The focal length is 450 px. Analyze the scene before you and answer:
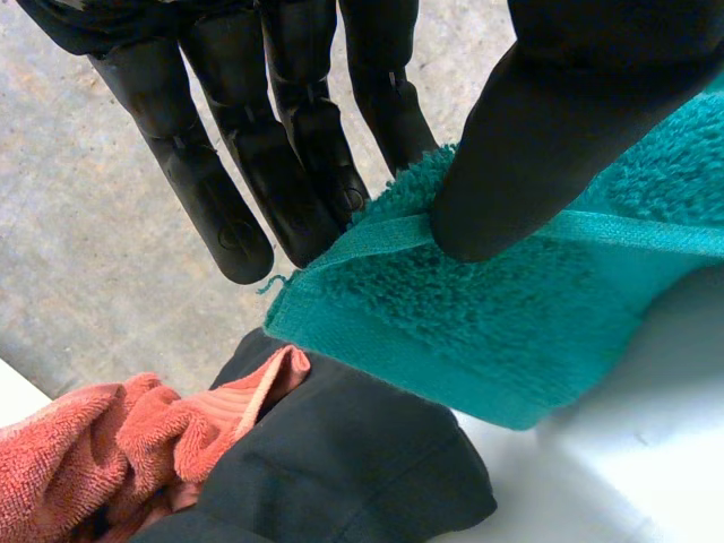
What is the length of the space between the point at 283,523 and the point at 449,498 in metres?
0.075

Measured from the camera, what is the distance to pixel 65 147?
55.5 centimetres

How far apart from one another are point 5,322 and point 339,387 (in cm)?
56.6

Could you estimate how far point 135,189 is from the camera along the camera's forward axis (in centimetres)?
58.4

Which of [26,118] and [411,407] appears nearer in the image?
[411,407]

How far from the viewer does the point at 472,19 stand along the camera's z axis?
0.677 meters

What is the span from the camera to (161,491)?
0.277 m

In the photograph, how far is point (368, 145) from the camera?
0.662 metres

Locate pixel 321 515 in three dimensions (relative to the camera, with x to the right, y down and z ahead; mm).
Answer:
(-19, 109, 200)

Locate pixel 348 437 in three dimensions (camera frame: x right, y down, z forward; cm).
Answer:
(-0.7, 7.4, 20.4)

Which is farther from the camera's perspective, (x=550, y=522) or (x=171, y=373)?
(x=171, y=373)

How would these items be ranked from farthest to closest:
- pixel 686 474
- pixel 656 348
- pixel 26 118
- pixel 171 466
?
pixel 26 118, pixel 171 466, pixel 656 348, pixel 686 474

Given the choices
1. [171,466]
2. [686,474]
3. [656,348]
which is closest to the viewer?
[686,474]

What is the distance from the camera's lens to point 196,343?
25.09 inches

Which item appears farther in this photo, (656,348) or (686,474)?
(656,348)

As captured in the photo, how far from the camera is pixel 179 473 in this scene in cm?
25.6

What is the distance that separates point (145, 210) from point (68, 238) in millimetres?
101

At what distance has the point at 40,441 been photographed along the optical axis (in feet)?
0.718

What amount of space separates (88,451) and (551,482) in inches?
9.53

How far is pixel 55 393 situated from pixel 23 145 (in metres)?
0.325

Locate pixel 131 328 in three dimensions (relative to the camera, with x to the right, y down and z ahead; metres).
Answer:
(-0.319, 0.074, 0.610)

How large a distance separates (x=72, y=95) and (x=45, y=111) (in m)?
0.037

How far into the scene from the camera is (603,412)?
8.09 inches
